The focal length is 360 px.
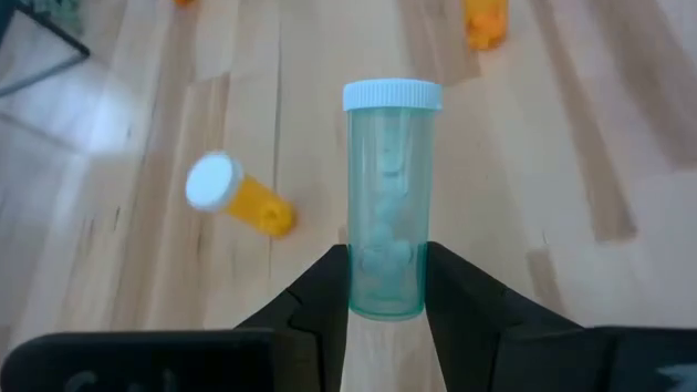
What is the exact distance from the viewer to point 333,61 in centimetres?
24.6

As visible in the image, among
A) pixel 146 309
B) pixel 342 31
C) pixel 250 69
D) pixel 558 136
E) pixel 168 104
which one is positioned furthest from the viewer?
pixel 168 104

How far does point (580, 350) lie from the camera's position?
0.133 feet

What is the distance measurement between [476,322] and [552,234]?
0.113 metres

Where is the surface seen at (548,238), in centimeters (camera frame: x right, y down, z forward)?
(8.9, 1.9, 15.8)

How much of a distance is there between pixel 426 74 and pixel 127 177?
0.241 m

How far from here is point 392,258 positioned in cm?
9.5

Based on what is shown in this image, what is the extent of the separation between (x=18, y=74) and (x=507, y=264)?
0.572m

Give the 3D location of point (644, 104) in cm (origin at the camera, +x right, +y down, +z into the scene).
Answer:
(13.6, -4.2, 16.3)

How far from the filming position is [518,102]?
0.186m

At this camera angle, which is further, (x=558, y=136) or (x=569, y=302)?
(x=558, y=136)

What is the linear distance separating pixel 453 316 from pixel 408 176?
0.034 meters

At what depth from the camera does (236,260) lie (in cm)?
21.7

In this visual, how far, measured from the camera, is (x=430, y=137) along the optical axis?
0.093 m

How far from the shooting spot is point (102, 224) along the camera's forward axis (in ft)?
0.905

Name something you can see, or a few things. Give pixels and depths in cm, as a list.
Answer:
- orange bottle [238, 195]: 16.5 cm

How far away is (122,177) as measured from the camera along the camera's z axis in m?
0.287

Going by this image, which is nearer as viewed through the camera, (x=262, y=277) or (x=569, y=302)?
(x=569, y=302)
